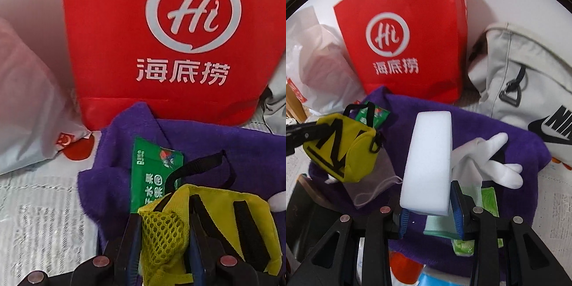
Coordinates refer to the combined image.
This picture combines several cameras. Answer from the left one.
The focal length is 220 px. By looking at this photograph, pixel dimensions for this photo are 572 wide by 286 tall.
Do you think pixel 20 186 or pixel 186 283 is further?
pixel 20 186

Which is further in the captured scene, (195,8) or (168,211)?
(195,8)

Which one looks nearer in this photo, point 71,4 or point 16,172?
point 71,4

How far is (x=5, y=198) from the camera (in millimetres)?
203

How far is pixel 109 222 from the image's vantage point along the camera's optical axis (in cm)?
16.1

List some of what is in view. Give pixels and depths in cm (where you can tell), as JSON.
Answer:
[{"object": "yellow pouch", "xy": [223, 227]}, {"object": "red paper bag", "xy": [188, 26], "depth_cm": 17.2}, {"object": "green sachet", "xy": [153, 177], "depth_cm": 19.8}]

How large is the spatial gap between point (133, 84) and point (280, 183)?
21.6 cm

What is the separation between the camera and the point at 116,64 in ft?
0.662

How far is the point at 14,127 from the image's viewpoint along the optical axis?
180 mm

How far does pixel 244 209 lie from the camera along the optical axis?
139 mm

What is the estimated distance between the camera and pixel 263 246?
116mm

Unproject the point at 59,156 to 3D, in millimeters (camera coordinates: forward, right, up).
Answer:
(244, -99, -14)

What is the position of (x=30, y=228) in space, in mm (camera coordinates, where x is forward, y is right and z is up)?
(186, -117, -83)

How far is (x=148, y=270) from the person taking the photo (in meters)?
0.096

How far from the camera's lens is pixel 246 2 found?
14.9cm

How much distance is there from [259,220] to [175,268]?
0.078m

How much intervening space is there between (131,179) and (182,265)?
103 millimetres

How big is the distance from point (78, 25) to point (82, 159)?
147 millimetres
